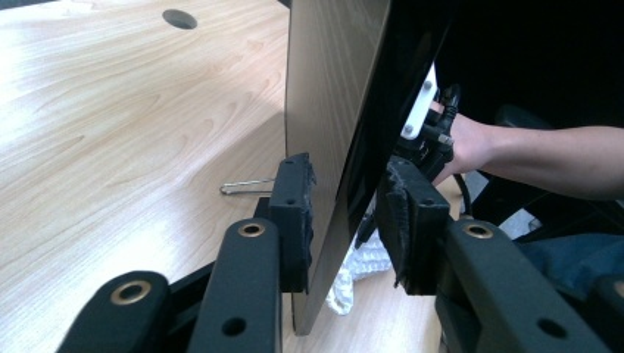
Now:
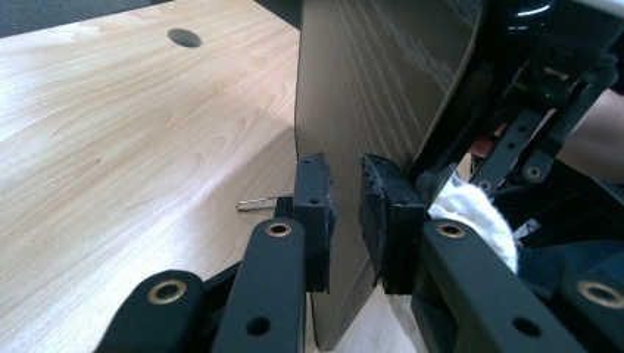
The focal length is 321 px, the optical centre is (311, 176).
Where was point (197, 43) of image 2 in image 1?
[193, 25]
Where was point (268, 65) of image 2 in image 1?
[264, 50]
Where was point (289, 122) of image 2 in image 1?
[280, 108]
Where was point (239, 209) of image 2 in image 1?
[222, 192]
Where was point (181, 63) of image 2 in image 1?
[175, 44]
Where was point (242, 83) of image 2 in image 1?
[235, 66]
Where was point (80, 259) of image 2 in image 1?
[56, 234]
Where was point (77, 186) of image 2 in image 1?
[58, 161]
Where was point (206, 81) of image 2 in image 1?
[199, 63]
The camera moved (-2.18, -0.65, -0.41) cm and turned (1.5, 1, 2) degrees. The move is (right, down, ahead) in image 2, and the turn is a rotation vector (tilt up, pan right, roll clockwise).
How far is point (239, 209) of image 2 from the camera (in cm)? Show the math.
Match in image 1: (222, 192)
Lens distortion: small
Corrected for the turn = (222, 192) rotated by (-1.5, -1, -2) degrees = (217, 204)
Parallax in x = 217 − 239 = -22 px
Pixels from centre = 217 − 311 = -94 px
Depth = (focal length × move right − pixels from centre × move ahead) ÷ parallax = (321 × (-2.18) − (-94) × (-0.41)) ÷ (-22) = (-699.78 − 38.54) ÷ (-22) = -738.32 ÷ (-22) = 33.6 cm
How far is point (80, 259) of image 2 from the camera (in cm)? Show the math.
Match in image 1: (56, 234)
Lens distortion: small
Corrected for the turn = (56, 234) rotated by (-1.5, -1, -2) degrees = (48, 253)
Parallax in x = 48 − 80 = -32 px
Pixels from centre = 48 − 311 = -263 px
Depth = (focal length × move right − pixels from centre × move ahead) ÷ parallax = (321 × (-2.18) − (-263) × (-0.41)) ÷ (-32) = (-699.78 − 107.83) ÷ (-32) = -807.61 ÷ (-32) = 25.2 cm
